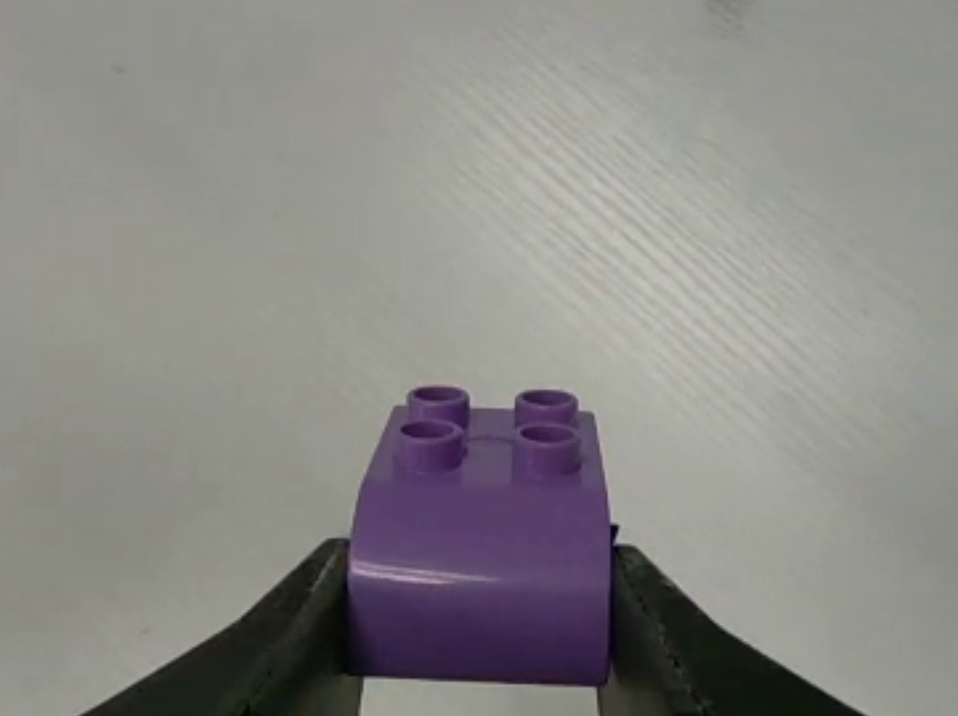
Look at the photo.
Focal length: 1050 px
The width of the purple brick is 0.031 metres.
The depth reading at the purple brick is 0.132 metres.
